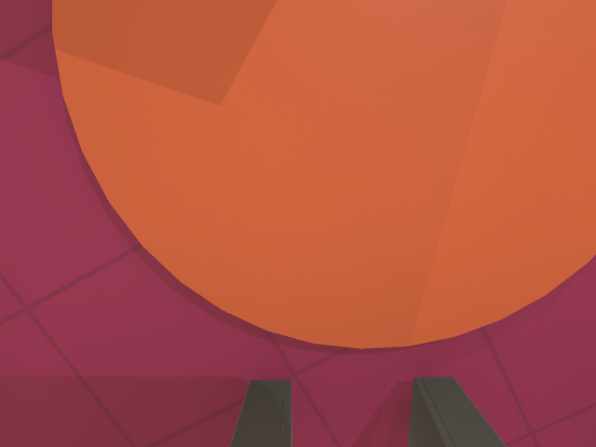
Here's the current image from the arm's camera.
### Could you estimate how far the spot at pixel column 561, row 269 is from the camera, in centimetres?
6

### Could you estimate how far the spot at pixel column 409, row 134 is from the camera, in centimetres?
6

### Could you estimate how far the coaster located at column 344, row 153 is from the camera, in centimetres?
6

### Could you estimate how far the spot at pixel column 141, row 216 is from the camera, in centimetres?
6

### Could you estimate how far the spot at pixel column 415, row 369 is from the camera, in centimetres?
7

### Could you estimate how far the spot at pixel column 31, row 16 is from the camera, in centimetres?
6

